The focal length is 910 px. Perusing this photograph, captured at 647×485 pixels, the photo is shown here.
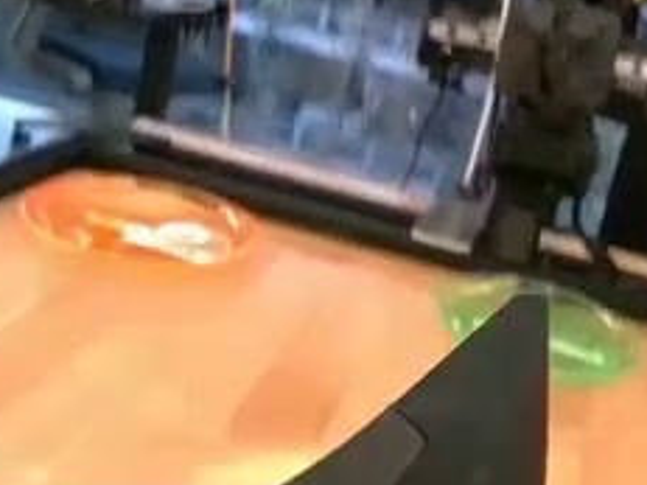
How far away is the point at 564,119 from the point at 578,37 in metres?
0.162

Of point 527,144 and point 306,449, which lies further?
point 527,144

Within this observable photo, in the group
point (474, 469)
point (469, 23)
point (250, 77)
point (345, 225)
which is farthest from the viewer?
point (250, 77)

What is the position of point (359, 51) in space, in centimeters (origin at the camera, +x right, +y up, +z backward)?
(14.0, 71.0, -341.1)

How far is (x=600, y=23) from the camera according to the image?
532mm

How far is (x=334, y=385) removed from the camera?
1.838 feet

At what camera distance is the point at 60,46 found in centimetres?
298.9

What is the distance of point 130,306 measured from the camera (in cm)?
60.9

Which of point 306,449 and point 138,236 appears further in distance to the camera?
point 138,236

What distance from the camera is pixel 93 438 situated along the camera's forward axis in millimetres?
478

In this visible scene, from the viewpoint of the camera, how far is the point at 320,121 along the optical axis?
351.6 cm

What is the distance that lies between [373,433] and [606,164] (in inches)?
41.56

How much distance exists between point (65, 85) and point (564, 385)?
2.640 metres

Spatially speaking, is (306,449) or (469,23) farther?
(469,23)

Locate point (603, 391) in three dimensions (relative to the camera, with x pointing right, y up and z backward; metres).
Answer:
(0.190, -0.103, -0.604)

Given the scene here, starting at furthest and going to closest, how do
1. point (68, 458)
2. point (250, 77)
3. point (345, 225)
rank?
point (250, 77), point (345, 225), point (68, 458)

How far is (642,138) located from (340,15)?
8.140 ft

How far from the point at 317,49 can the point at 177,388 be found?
9.925 feet

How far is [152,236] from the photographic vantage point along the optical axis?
705mm

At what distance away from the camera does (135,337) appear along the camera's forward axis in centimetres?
57.3

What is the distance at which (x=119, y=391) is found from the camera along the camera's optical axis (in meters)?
0.520

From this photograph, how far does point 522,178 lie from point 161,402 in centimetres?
34.8

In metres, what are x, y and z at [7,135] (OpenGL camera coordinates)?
(-1.024, 0.367, -3.352)
